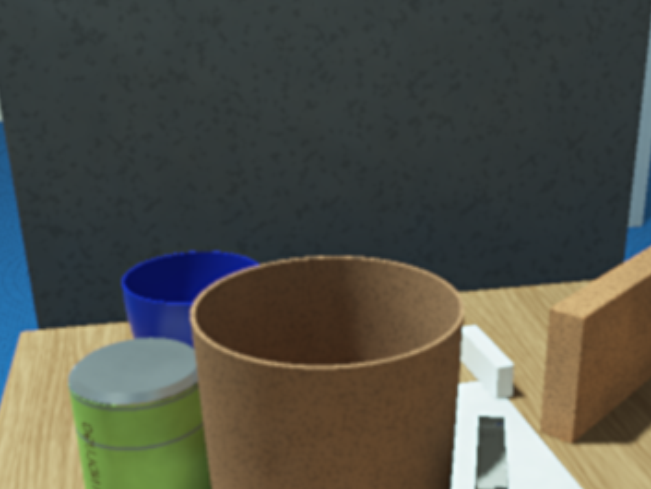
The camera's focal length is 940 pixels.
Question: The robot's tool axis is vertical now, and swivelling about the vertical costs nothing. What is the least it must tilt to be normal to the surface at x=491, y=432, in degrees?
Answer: 0

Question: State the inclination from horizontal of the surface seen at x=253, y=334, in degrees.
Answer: 89

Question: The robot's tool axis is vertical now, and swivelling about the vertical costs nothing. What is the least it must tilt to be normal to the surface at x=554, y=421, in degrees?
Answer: 90

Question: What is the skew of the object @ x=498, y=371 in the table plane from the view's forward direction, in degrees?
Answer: 14

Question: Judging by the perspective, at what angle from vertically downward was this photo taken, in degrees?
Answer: 70

